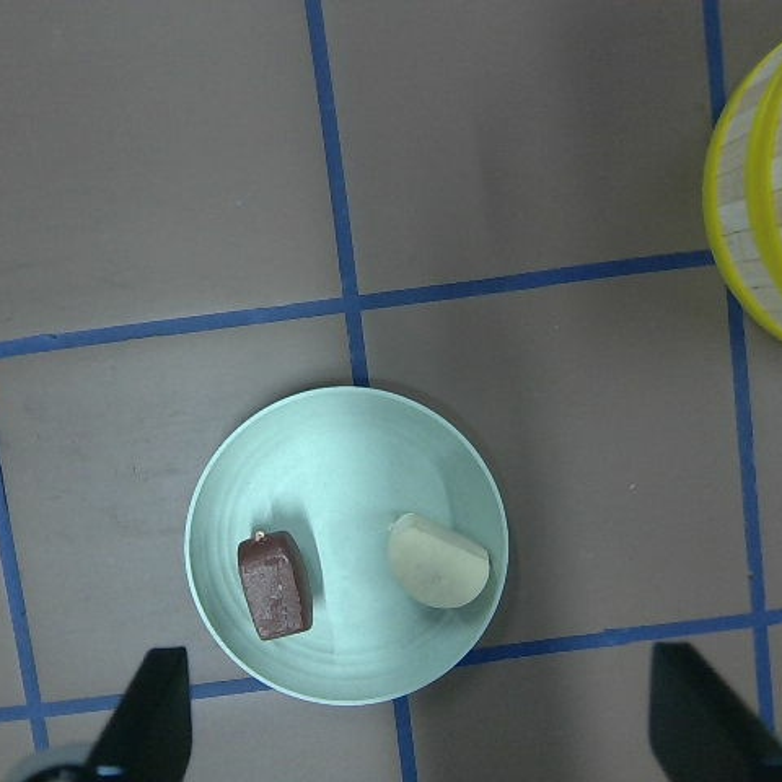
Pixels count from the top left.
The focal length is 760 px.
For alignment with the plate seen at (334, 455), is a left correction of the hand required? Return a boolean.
true
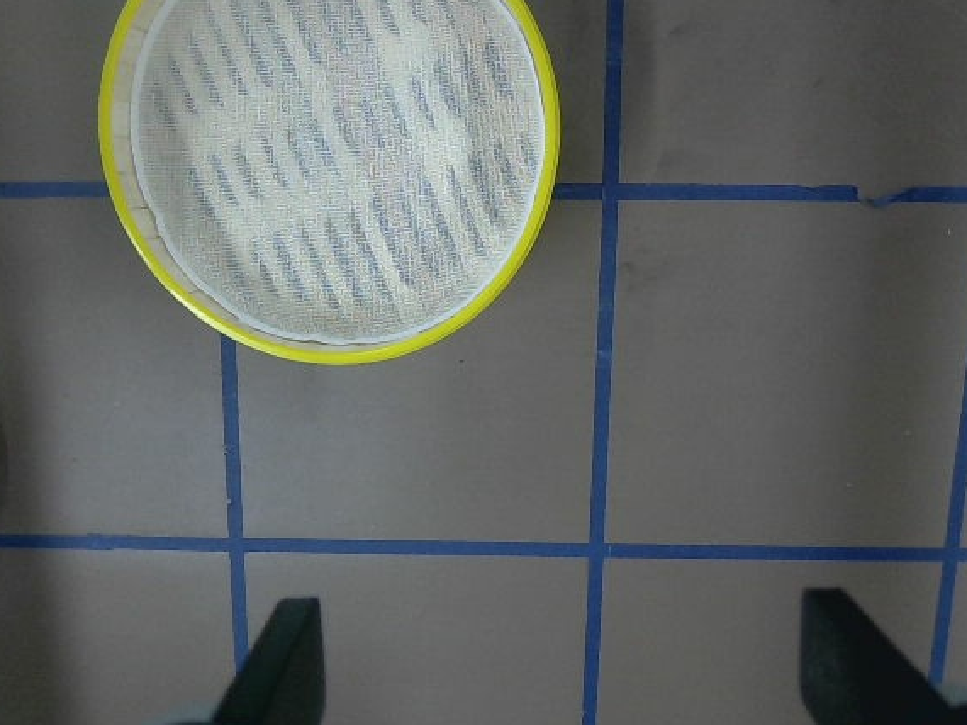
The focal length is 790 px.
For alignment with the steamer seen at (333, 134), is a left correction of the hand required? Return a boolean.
true
